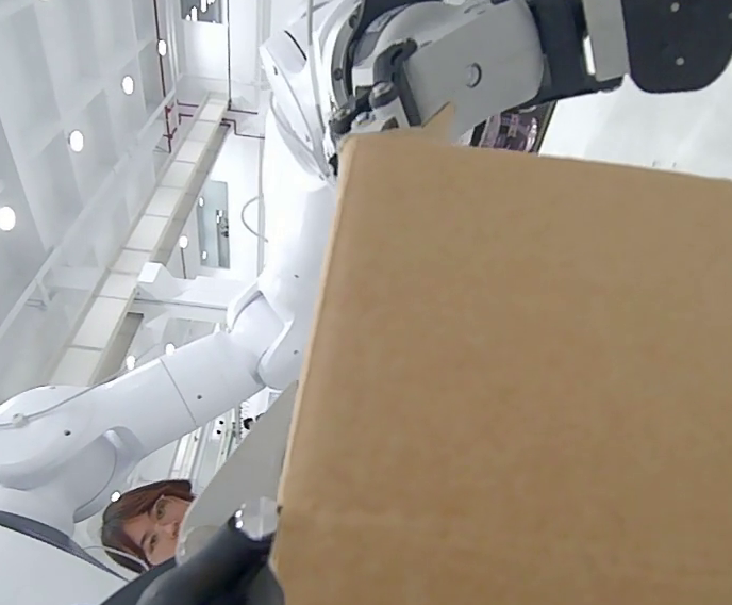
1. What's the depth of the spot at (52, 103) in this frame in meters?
5.1
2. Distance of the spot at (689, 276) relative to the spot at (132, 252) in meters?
6.6
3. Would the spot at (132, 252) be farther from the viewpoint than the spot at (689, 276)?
yes
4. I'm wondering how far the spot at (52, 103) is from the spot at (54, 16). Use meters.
0.8
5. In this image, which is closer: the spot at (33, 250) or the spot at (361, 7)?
spot at (361, 7)
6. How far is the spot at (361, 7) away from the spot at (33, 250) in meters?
5.9
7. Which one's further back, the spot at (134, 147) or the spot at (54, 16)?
spot at (134, 147)
